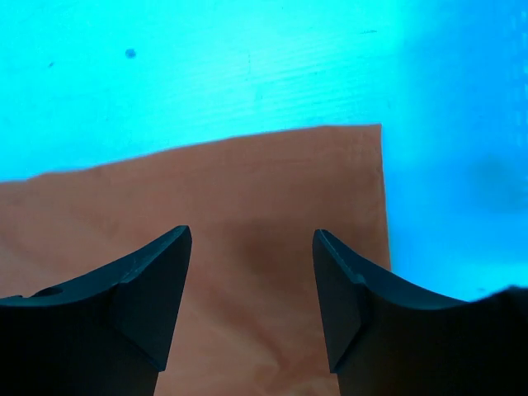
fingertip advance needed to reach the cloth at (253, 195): 56 mm
